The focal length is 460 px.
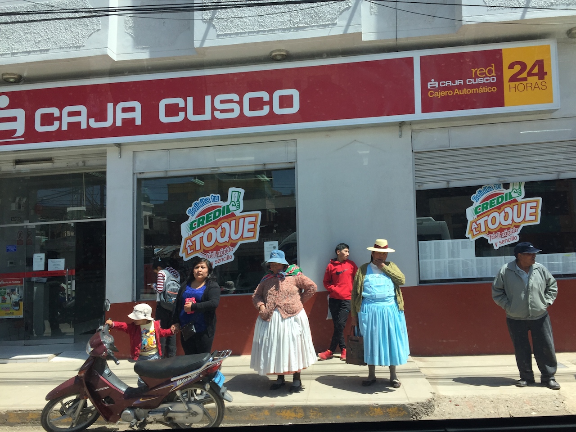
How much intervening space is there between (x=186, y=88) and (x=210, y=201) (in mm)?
1812

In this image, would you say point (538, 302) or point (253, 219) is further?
point (253, 219)

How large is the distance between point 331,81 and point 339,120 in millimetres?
624

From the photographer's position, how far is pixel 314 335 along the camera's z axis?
274 inches

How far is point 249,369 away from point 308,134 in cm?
357

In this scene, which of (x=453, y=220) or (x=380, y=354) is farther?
(x=453, y=220)

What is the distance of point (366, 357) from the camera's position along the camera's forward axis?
516 centimetres

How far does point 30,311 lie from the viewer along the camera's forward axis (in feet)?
28.0

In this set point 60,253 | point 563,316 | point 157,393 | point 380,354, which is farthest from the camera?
point 60,253

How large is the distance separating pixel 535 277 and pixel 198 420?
3962 millimetres

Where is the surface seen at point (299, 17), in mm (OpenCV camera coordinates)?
(164, -2952, 6895)

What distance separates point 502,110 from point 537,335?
324 cm

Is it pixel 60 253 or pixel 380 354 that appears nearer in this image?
pixel 380 354

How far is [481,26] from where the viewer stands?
664 centimetres

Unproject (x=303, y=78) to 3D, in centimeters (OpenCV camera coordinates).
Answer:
(23, -212, 713)

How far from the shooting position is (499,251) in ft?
22.8

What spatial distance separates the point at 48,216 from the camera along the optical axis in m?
8.58

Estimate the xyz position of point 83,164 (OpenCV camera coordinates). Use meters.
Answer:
(-3.49, -0.89, 7.93)

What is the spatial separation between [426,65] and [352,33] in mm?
1210

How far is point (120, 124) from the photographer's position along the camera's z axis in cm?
734

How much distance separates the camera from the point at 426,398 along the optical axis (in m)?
4.75

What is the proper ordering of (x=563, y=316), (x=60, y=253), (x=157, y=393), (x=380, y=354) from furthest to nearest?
(x=60, y=253) > (x=563, y=316) > (x=380, y=354) > (x=157, y=393)

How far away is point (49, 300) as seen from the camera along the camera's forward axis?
336 inches
